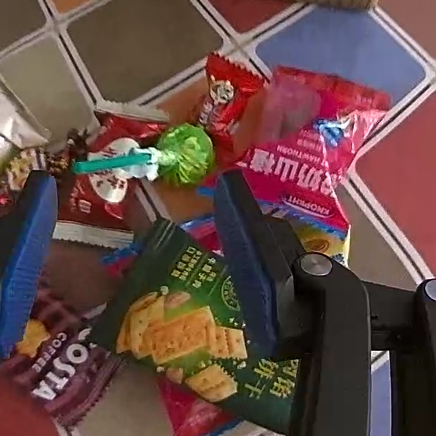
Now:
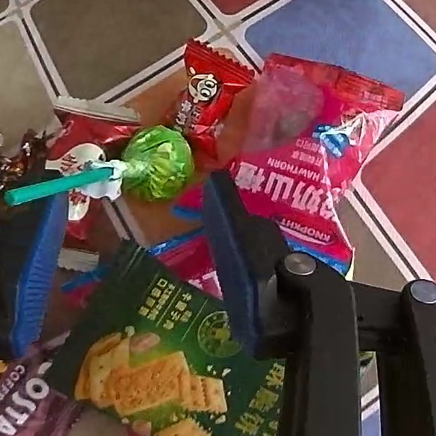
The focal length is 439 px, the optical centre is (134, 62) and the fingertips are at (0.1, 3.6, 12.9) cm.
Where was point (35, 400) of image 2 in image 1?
[75, 364]
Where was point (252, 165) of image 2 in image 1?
[264, 151]
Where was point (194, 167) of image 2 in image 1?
[215, 158]
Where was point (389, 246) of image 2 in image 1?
[380, 225]
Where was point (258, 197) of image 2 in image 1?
[269, 178]
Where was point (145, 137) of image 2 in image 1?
[174, 132]
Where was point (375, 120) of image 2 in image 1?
[366, 118]
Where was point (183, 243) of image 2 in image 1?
[206, 222]
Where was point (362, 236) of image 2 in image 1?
[356, 216]
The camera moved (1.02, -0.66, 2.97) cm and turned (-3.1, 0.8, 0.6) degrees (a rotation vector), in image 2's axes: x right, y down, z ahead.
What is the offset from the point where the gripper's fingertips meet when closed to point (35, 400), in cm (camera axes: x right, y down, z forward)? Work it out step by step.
Same point in image 1: (75, 364)
Lens distortion: too large to triangulate
Depth by eye ≈ 11.2 cm
Right of the camera ≈ -3.3 cm
Down from the camera ≈ 11.3 cm
From the fingertips = (right, down, depth) − fingertips = (-3.3, 11.3, 11.2) − (0.1, 3.6, 12.9) = (-3.4, 7.7, -1.7) cm
Is that point where the fingertips would close? no
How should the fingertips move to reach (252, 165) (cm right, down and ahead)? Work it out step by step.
Same point in image 1: (264, 151)
Lens distortion: small
Without the rotation = (264, 151) rotated by (3.1, -0.8, -0.6) degrees = (257, 125)
Parallax in y = 125 − 165 = -40 px
Pixels from centre = 125 − 62 = 63 px
Depth = (focal length × move down − pixels from centre × move ahead) ÷ parallax = (439 × (-0.66) − 63 × 2.97) ÷ (-40) = (-289.74 − 187.11) ÷ (-40) = -476.85 ÷ (-40) = 11.9 cm
Right of the camera = (x − centre x) × depth ÷ focal length = (252 − 134) × 11.9 ÷ 439 = 3.2 cm
Down from the camera = (y − centre y) × depth ÷ focal length = (165 − 62) × 11.9 ÷ 439 = 2.8 cm
From the fingertips = (right, down, depth) − fingertips = (3.2, 2.8, 11.9) − (0.1, 3.6, 12.9) = (3.1, -0.8, -1.0) cm
Is that point where the fingertips would close? maybe
